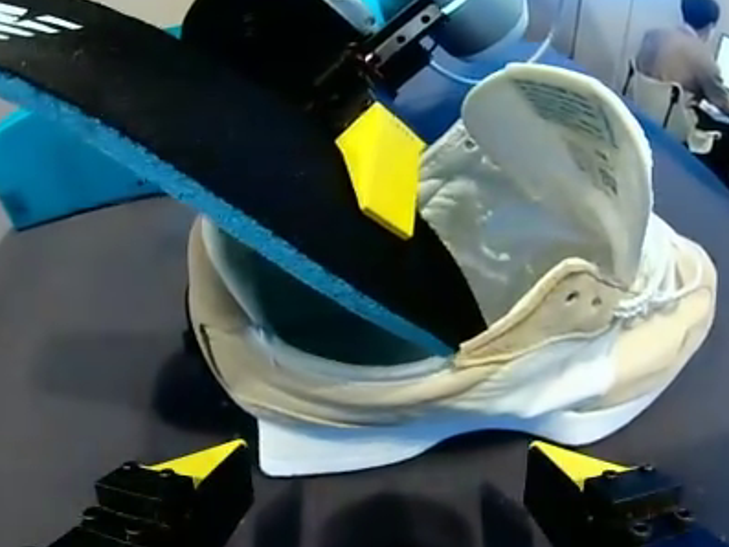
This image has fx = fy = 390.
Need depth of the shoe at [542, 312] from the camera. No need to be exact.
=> about 110 mm
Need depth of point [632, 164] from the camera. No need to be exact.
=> about 80 mm
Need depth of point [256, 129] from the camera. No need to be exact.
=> about 90 mm
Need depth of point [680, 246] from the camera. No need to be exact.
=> about 159 mm
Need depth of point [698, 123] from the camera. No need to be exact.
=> about 1303 mm
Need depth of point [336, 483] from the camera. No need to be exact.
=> about 162 mm
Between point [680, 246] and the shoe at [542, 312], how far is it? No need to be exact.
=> about 128 mm
